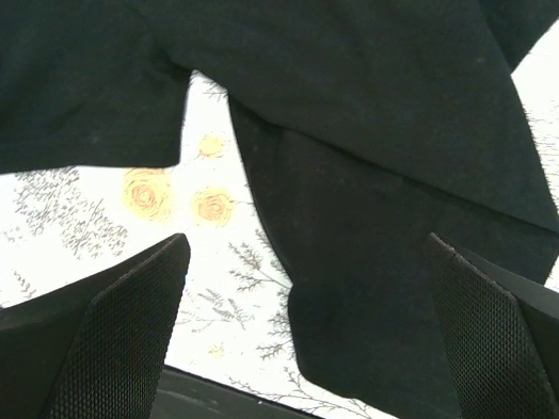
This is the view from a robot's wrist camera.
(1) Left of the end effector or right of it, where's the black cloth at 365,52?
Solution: Right
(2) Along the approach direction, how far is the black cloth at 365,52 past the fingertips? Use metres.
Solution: Approx. 0.126 metres
